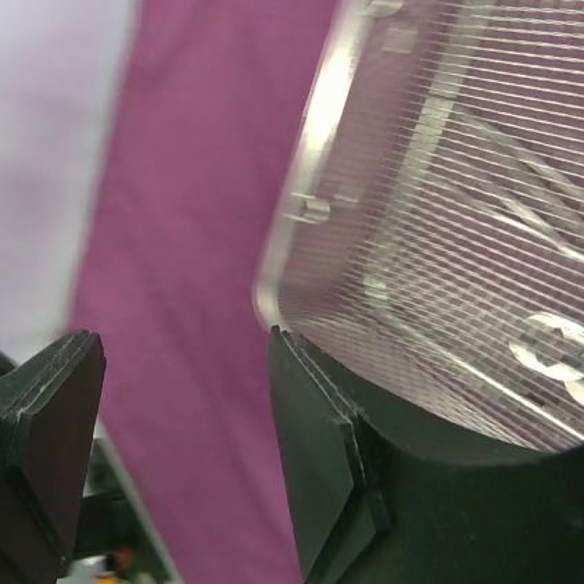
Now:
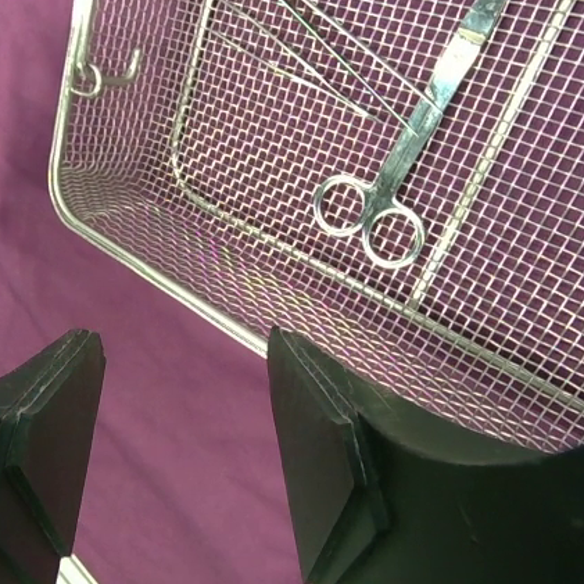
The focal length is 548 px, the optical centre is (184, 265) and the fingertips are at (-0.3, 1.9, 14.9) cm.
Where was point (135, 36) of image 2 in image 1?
[354, 173]
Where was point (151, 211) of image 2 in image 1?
[344, 324]
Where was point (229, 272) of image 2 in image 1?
[417, 390]
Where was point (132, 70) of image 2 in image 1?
[347, 201]
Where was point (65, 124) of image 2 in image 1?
[276, 242]
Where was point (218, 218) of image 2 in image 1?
[409, 337]
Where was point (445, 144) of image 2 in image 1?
out of view
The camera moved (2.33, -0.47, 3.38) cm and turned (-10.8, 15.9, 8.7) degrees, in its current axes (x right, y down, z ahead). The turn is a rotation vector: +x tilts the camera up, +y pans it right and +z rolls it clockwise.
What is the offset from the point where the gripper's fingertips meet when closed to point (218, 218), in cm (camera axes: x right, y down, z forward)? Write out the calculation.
In image 1: (409, 337)
Lens distortion: too large to triangulate
Estimated depth ≈ 30.2 cm
Right of the camera = (x − centre x) × depth / focal length = (218 − 184) × 30.2 / 548 = 1.9 cm
Down from the camera = (y − centre y) × depth / focal length = (218 − 265) × 30.2 / 548 = -2.6 cm
From the fingertips = (right, down, depth) − fingertips = (1.9, -2.6, 30.2) − (-0.3, 1.9, 14.9) = (2.2, -4.5, 15.3) cm
Between the fingers? no
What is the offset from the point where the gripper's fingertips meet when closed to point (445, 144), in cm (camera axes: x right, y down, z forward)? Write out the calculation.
In image 1: out of view, so can't triangulate
Estimated depth ≈ 22.2 cm
Right of the camera = (x − centre x) × depth / focal length = (445 − 184) × 22.2 / 548 = 10.6 cm
Down from the camera = (y − centre y) × depth / focal length = (144 − 265) × 22.2 / 548 = -4.9 cm
From the fingertips = (right, down, depth) − fingertips = (10.6, -4.9, 22.2) − (-0.3, 1.9, 14.9) = (10.9, -6.8, 7.3) cm
Between the fingers? no
